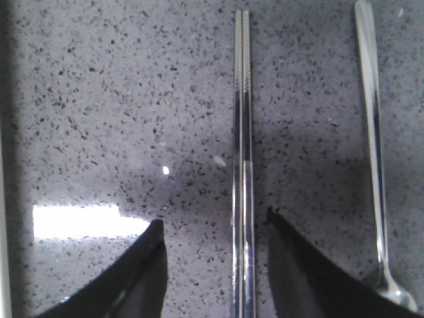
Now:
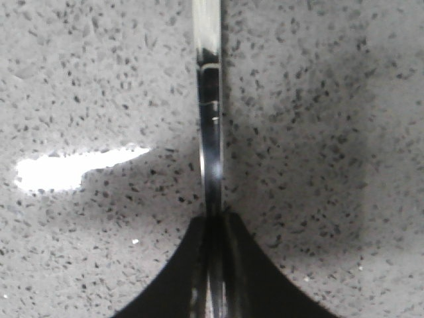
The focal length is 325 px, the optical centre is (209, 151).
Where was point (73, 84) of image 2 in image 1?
[278, 75]
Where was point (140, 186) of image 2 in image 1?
[311, 149]
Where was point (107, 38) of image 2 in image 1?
[305, 48]
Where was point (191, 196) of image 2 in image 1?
[345, 159]
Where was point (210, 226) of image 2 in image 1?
on the gripper
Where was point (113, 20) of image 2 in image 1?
[311, 38]
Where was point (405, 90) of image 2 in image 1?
out of view
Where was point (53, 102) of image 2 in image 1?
[262, 86]
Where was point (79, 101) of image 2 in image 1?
[279, 87]
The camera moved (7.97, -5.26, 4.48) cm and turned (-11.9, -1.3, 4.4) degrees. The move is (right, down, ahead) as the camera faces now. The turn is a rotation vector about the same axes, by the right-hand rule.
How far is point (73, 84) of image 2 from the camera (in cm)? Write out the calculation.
In image 1: (278, 75)
Lens distortion: small
With the camera's turn undone = (278, 75) rotated by (11.9, 1.3, -4.4) degrees = (282, -8)
Parallax in x = 282 − 73 = 209 px
Pixels from centre = 282 − 209 = 73 px
Depth = (focal length × move right − pixels from centre × move ahead) / parallax = (325 × 7.97 − 73 × 4.48) / 209 = (2590.25 − 327.04) / 209 = 2263.21 / 209 = 10.8 cm
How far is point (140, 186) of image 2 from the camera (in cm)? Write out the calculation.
In image 1: (311, 149)
Lens distortion: small
With the camera's turn undone = (311, 149) rotated by (11.9, 1.3, -4.4) degrees = (319, 72)
Parallax in x = 319 − 140 = 179 px
Pixels from centre = 319 − 209 = 110 px
Depth = (focal length × move right − pixels from centre × move ahead) / parallax = (325 × 7.97 − 110 × 4.48) / 179 = (2590.25 − 492.8) / 179 = 2097.45 / 179 = 11.7 cm
